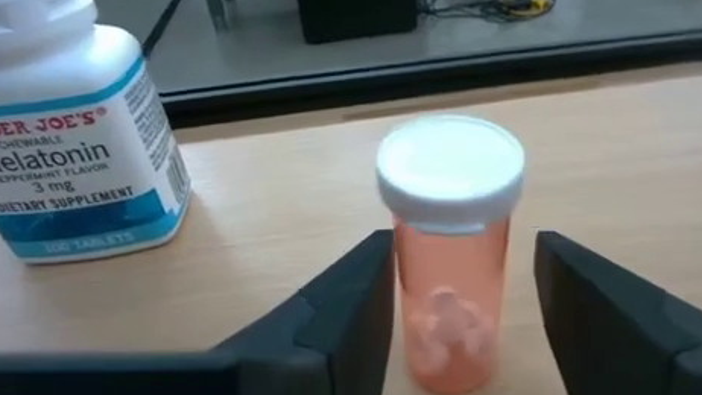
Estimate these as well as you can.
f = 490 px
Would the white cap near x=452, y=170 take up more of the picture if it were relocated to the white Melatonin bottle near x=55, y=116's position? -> no
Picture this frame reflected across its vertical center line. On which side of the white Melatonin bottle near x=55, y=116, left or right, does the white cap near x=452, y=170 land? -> left
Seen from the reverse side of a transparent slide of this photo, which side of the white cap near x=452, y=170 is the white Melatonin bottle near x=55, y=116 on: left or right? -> right
